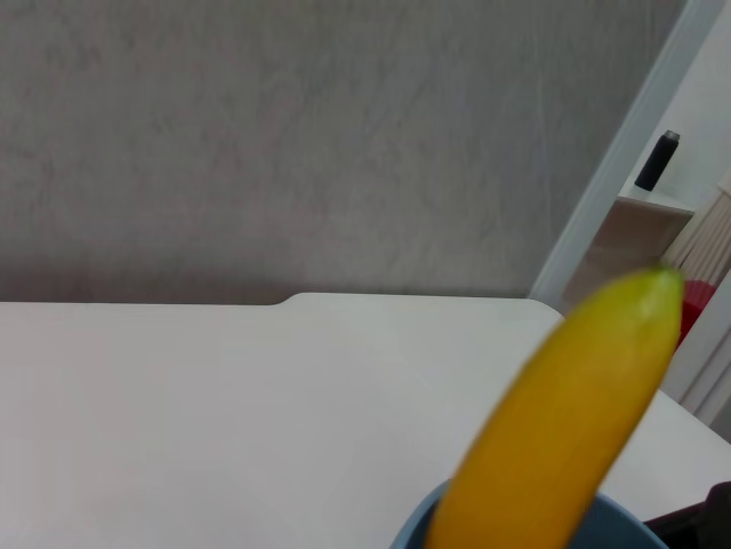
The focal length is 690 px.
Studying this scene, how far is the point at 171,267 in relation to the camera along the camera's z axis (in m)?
0.56

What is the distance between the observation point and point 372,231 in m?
0.64

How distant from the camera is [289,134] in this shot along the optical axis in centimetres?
54.1

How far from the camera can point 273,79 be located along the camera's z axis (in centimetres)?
51.1

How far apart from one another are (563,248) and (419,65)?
1.063ft

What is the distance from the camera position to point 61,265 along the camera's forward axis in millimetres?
517

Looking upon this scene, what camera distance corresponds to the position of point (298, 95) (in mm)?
525

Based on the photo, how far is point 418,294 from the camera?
0.72 meters

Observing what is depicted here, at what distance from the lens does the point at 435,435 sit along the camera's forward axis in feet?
1.64

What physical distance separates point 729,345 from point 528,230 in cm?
39.2

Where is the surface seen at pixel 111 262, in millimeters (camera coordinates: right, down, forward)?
(-188, -11, 534)

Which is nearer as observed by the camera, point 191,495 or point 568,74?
point 191,495

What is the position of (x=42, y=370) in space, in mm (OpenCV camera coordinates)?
(-184, 54, 410)

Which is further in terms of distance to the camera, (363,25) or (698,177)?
(698,177)

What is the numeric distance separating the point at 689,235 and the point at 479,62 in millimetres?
1425

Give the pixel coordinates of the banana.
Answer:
(561, 435)

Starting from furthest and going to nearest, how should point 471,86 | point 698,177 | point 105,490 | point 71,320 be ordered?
point 698,177 > point 471,86 > point 71,320 > point 105,490

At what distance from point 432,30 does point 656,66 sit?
281mm
